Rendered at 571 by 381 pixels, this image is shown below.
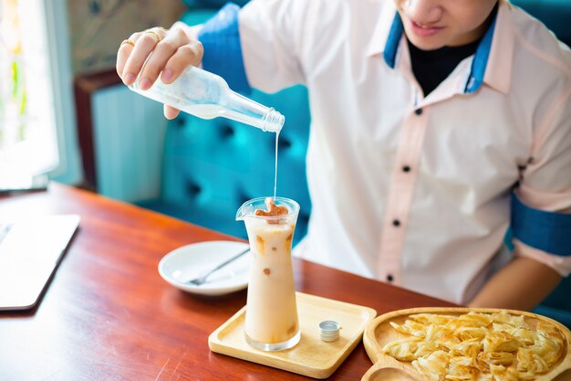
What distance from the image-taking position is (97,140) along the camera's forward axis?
2.30 m

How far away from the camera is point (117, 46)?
2.48 m

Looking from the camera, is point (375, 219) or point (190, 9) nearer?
point (375, 219)

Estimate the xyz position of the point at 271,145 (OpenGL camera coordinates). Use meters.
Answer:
(-0.04, 0.14, -2.07)

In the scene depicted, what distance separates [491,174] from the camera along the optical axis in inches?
57.3

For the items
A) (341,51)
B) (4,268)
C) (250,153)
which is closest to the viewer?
(4,268)

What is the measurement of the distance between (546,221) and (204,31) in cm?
85

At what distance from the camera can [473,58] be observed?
55.9 inches

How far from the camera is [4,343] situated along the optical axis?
1.00 meters

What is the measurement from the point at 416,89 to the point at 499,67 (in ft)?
0.60

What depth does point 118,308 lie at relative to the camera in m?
1.10

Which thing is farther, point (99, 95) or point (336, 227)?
point (99, 95)

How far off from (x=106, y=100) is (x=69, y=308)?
4.30 ft

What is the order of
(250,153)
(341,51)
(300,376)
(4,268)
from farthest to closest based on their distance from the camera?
(250,153) > (341,51) > (4,268) > (300,376)

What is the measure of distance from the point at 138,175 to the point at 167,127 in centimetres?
21

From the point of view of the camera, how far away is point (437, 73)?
1489mm

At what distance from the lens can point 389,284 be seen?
1.20 metres

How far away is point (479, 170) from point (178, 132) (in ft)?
3.85

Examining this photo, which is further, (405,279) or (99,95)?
(99,95)

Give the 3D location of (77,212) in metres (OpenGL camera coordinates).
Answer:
(-0.46, -0.05, -1.46)

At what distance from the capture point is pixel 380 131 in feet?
5.03

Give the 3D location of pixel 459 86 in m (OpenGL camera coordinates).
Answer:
(0.37, 0.22, -1.43)

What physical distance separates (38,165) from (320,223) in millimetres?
1181
